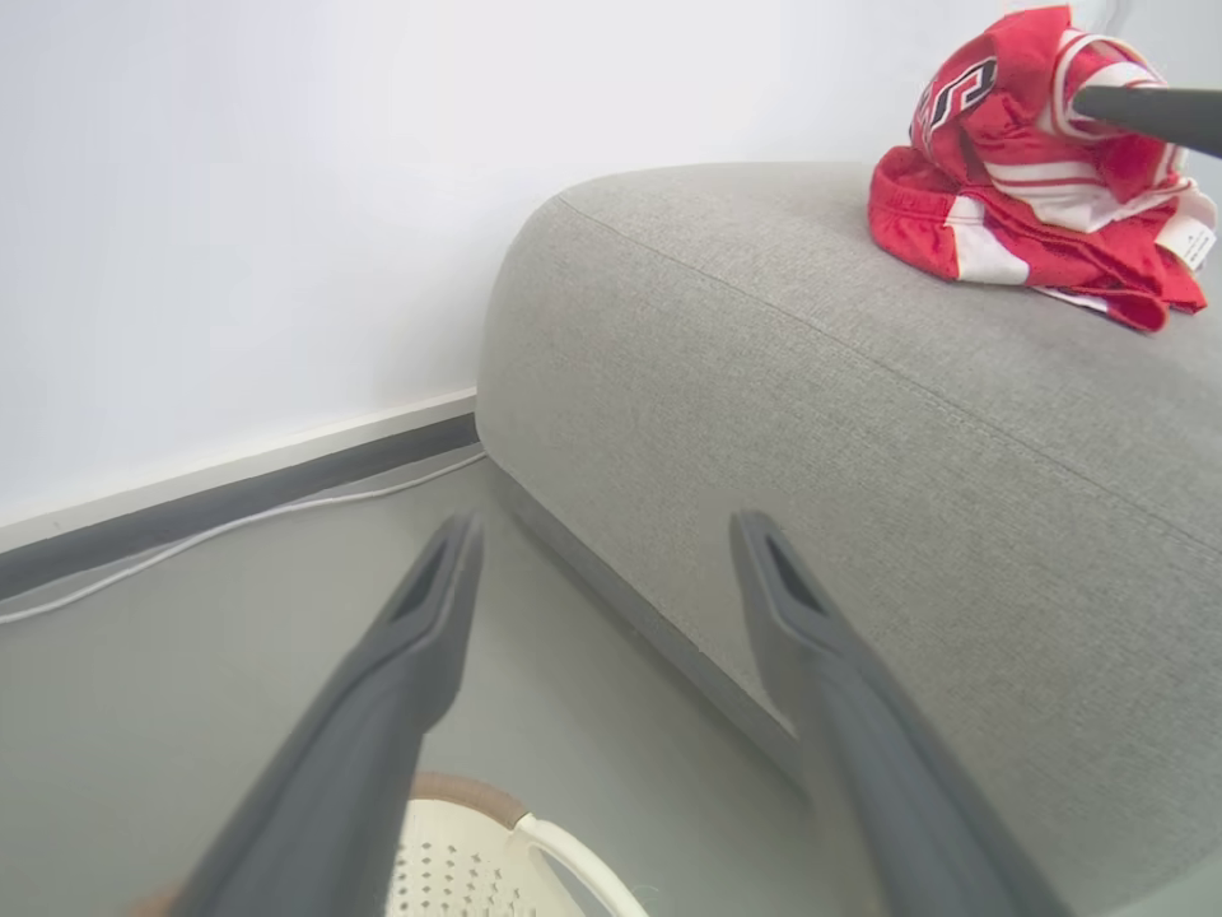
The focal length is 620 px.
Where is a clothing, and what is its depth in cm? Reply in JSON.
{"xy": [1025, 191], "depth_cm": 33.2}
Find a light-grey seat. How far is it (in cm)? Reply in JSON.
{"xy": [885, 419], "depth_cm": 29.8}
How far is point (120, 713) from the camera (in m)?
0.42
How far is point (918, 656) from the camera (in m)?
0.30
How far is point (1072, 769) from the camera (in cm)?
26.8
